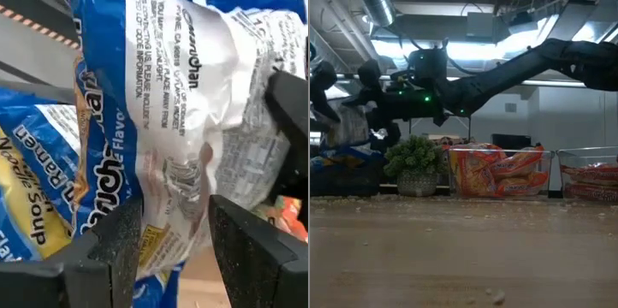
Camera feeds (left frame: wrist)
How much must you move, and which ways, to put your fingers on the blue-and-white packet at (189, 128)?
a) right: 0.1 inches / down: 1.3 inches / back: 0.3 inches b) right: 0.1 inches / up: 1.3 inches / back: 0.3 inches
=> b) right: 0.1 inches / up: 1.3 inches / back: 0.3 inches
